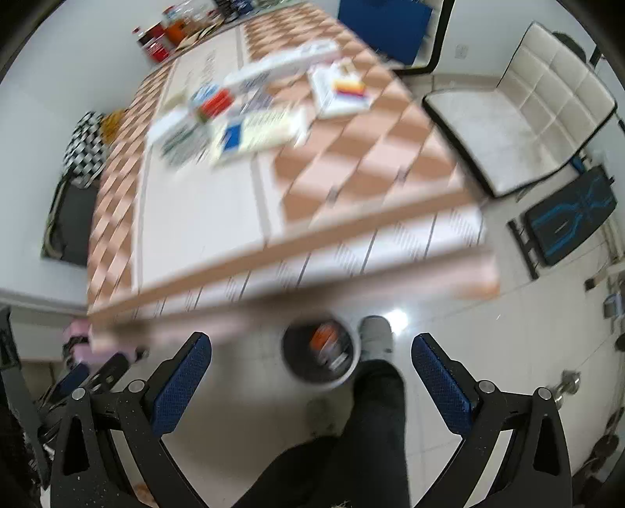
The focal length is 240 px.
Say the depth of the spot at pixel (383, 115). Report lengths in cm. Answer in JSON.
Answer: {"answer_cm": 27.3}
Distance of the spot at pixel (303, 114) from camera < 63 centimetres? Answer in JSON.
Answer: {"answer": true}
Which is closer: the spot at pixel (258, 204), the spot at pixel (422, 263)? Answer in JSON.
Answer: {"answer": "spot at pixel (422, 263)"}
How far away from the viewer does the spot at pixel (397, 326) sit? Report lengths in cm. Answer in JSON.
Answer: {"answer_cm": 86.9}
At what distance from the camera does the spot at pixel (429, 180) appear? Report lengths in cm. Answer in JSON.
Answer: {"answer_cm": 24.2}
